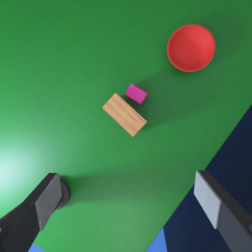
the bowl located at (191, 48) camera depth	43 cm
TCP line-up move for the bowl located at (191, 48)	right: 16 cm; up: 15 cm
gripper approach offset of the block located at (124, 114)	27 cm
